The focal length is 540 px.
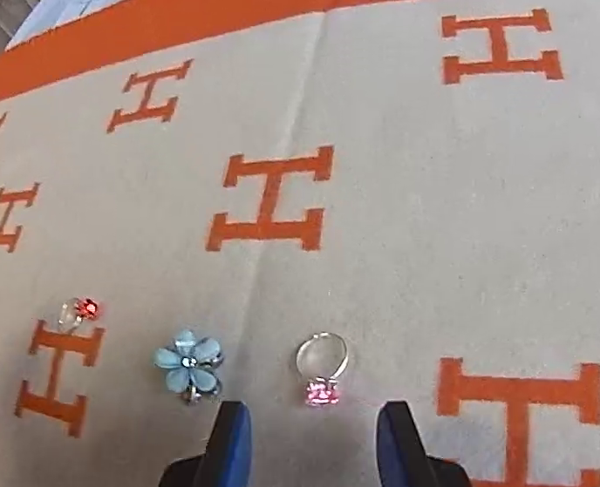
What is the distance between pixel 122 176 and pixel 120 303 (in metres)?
0.069

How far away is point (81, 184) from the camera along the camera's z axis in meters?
0.254

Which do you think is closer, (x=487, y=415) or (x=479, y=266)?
(x=487, y=415)

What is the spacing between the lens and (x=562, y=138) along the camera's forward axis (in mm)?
161

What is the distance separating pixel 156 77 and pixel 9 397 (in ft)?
0.591

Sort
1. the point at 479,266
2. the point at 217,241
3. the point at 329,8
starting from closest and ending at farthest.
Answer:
1. the point at 479,266
2. the point at 217,241
3. the point at 329,8

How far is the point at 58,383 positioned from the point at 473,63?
20.8 cm

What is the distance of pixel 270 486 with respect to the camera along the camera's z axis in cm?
14.4

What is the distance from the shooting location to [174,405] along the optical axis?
0.558 ft

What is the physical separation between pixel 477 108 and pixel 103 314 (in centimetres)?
16.4

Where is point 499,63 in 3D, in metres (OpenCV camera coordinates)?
(0.076, -0.070, 0.187)

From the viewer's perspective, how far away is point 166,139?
241 millimetres

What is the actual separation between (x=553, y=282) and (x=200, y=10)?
0.829ft

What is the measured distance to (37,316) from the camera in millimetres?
221

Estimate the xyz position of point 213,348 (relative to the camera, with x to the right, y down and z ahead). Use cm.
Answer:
(-2.7, 3.3, 16.4)

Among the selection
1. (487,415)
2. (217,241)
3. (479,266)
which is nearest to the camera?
(487,415)

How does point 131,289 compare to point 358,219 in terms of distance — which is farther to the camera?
point 131,289

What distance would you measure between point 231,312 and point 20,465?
11.4 centimetres

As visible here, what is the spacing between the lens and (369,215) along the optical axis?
0.578 ft

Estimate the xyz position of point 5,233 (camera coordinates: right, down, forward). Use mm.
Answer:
(-165, -8, 267)

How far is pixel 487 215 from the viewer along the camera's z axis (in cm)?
15.9

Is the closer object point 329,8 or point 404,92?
point 404,92

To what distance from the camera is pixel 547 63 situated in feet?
0.586
